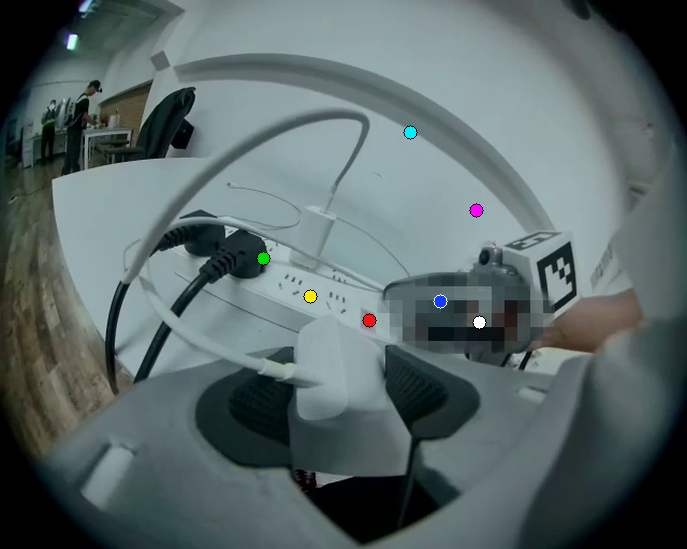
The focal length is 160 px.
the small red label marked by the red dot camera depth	144 millimeters.
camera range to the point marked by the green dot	122 millimeters.
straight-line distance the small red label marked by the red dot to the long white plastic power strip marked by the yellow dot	57 millimeters.
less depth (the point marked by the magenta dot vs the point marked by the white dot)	The point marked by the white dot.
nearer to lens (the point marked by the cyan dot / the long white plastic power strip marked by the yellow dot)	The long white plastic power strip marked by the yellow dot.
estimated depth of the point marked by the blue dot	133 millimeters.
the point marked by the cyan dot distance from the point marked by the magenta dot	659 millimeters.
